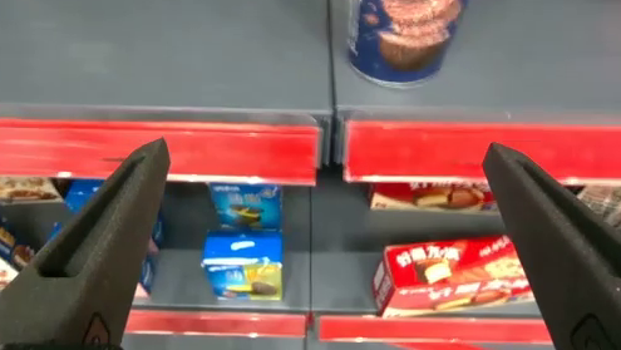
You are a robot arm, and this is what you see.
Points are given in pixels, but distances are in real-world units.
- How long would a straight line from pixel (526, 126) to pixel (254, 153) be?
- 17.9 centimetres
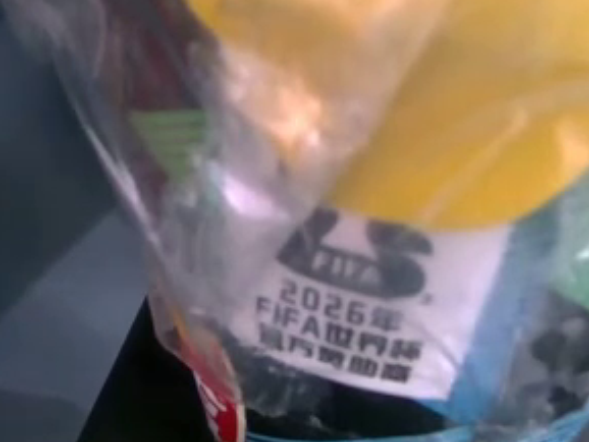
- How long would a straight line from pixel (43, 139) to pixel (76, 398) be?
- 15.8 centimetres
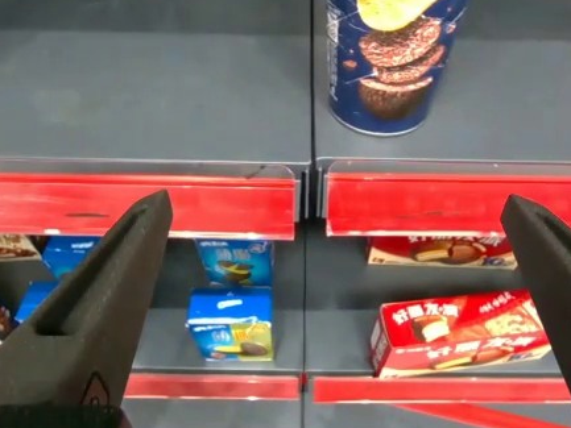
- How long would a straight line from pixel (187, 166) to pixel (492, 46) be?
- 25.4 centimetres
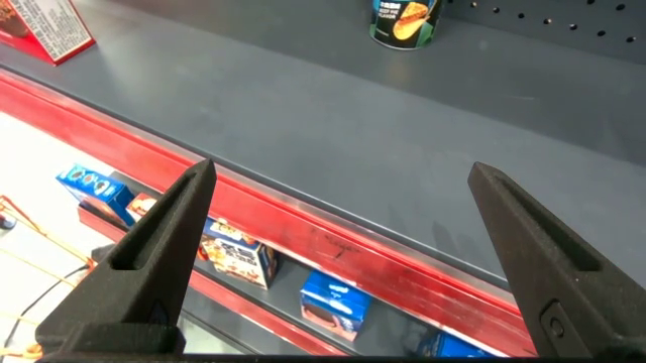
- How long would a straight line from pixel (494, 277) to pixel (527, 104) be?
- 19.5 centimetres
